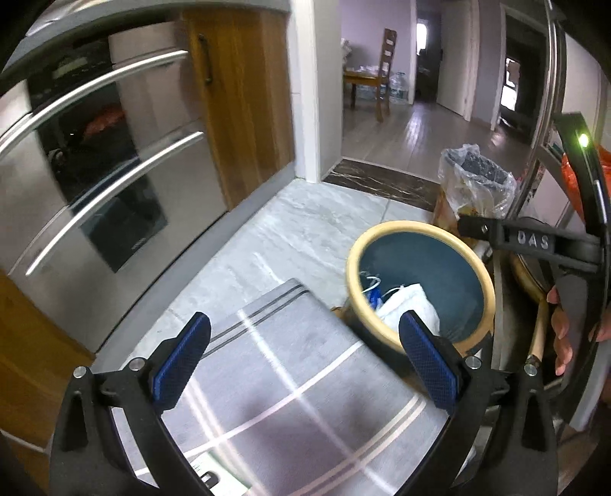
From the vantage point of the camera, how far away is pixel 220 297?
2.079ft

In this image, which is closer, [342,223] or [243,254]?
[243,254]

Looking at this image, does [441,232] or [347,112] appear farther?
[347,112]

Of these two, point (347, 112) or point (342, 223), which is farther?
point (347, 112)

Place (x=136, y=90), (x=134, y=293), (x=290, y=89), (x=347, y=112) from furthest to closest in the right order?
(x=347, y=112), (x=290, y=89), (x=134, y=293), (x=136, y=90)

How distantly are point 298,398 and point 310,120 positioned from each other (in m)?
0.90

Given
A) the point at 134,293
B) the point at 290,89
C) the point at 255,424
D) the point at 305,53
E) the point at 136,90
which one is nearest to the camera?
the point at 255,424

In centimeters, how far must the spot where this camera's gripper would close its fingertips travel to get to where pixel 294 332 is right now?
20.0

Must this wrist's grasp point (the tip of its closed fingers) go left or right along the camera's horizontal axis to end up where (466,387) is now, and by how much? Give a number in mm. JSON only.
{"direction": "right", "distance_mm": 56}

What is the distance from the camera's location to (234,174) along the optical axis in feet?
2.28

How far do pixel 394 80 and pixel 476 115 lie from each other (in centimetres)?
130.3

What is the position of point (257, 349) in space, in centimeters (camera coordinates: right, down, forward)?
(-6.1, 13.7, 29.8)

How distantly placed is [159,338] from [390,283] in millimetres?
622

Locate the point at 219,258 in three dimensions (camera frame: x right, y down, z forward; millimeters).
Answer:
(-270, 28, 738)

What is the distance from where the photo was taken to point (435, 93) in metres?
2.84

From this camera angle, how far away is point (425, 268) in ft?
1.46

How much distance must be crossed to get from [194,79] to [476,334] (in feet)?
2.46

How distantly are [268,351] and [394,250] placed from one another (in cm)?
29.7

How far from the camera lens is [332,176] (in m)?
1.06

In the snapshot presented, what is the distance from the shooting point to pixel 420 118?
1964 mm

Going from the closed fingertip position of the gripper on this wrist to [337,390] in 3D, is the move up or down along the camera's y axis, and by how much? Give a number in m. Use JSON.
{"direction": "down", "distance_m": 0.141}

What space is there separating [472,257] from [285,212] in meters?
0.67

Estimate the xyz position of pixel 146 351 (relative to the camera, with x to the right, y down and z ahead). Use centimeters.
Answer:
(-43.8, 28.6, 50.9)

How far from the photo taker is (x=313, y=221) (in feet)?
2.76

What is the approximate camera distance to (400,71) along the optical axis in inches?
87.48

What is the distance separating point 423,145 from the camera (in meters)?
1.38

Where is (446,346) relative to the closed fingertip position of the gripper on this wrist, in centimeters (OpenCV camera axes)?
(5.9, 0.4, -5.5)
